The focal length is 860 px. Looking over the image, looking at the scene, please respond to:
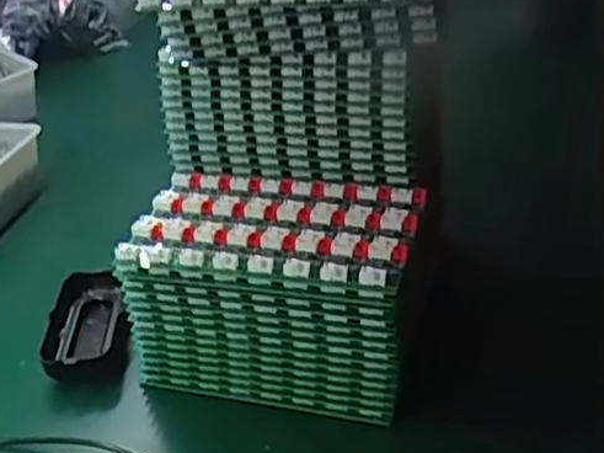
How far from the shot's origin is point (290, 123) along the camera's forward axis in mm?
573

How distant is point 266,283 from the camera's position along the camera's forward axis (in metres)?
0.502

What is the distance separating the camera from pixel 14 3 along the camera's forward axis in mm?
1112

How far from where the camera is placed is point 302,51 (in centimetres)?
54.0

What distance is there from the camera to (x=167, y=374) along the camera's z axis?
0.576 m

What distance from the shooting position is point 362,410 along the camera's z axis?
1.786 feet

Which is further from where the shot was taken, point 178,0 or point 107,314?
point 107,314

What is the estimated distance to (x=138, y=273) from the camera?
1.725ft

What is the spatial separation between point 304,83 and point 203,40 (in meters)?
0.069

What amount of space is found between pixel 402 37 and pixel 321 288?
0.526 feet

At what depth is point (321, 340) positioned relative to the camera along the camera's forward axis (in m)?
0.520

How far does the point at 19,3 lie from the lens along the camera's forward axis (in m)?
1.107

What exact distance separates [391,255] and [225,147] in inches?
6.20

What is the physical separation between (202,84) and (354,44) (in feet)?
0.356

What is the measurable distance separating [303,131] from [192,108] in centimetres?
7.9

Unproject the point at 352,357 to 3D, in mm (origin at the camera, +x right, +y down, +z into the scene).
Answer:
(30, 78, 521)

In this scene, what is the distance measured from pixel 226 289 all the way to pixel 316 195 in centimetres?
9.4

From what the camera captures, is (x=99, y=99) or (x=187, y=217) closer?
(x=187, y=217)

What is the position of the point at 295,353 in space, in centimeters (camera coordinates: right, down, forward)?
(-0.4, 7.8, 53.4)

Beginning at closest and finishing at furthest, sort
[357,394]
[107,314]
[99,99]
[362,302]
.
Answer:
[362,302]
[357,394]
[107,314]
[99,99]

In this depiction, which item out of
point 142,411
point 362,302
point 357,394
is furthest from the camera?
point 142,411

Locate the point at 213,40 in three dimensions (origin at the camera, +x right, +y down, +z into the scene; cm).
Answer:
(-5.6, -11.7, 54.3)
